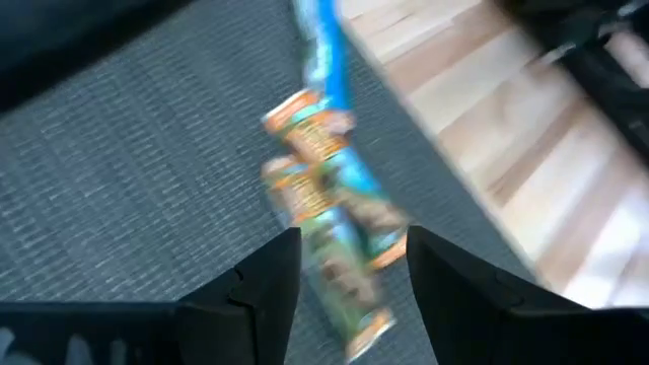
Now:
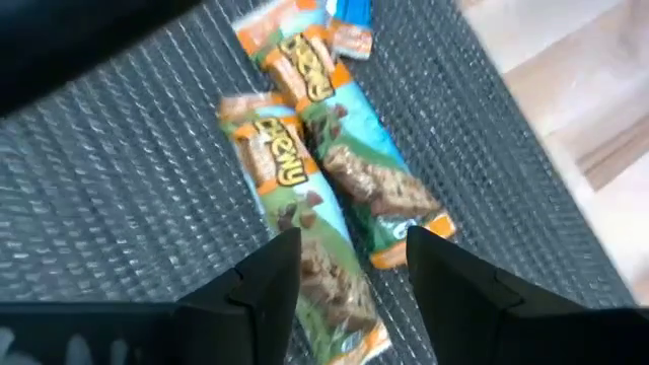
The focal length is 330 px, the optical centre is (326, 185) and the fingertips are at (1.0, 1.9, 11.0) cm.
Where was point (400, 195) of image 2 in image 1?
[384, 218]
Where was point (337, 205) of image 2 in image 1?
[345, 228]
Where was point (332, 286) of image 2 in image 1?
[348, 282]
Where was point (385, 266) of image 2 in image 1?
[380, 267]
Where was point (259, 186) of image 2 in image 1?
[292, 219]
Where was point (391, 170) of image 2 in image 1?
[377, 202]
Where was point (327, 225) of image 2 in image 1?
[340, 241]
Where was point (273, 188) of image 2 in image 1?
[301, 220]
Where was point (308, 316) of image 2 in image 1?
[334, 306]
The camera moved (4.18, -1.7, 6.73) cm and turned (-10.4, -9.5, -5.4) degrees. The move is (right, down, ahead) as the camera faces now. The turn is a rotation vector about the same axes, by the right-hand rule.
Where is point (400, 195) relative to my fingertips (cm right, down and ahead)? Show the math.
In image 1: (384, 218)
Lens distortion: small
Without the rotation = (384, 218) rotated by (10.4, 9.5, 5.4) degrees = (442, 166)
Shift in x = 442 - 400 = 42 px
Pixels from centre = 442 - 326 = 116 px
Depth = (focal length * move right - pixels from centre * move ahead) / shift = (330 * 4.18 - 116 * 6.73) / 42 = (1379.4 - 780.68) / 42 = 598.72 / 42 = 14.3 cm
Right of the camera = (x - centre x) * depth / focal length = (400 - 326) * 14.3 / 330 = 3.2 cm
Down from the camera = (y - centre y) * depth / focal length = (195 - 185) * 14.3 / 330 = 0.4 cm
Offset = (right, down, depth) - fingertips = (3.2, 0.4, 14.3) - (1.0, 1.9, 11.0) = (2.2, -1.5, 3.3) cm
Would closing now pinch that exact spot? no
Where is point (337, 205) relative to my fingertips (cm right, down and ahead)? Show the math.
In image 1: (345, 228)
Lens distortion: small
Without the rotation = (345, 228) rotated by (10.4, 9.5, 5.4) degrees = (399, 172)
Shift in x = 399 - 337 = 62 px
Pixels from centre = 399 - 326 = 73 px
Depth = (focal length * move right - pixels from centre * move ahead) / shift = (330 * 4.18 - 73 * 6.73) / 62 = (1379.4 - 491.29) / 62 = 888.11 / 62 = 14.3 cm
Right of the camera = (x - centre x) * depth / focal length = (337 - 326) * 14.3 / 330 = 0.5 cm
Down from the camera = (y - centre y) * depth / focal length = (205 - 185) * 14.3 / 330 = 0.9 cm
Offset = (right, down, depth) - fingertips = (0.5, 0.9, 14.3) - (1.0, 1.9, 11.0) = (-0.5, -1.0, 3.3) cm
Would closing now pinch that exact spot? no
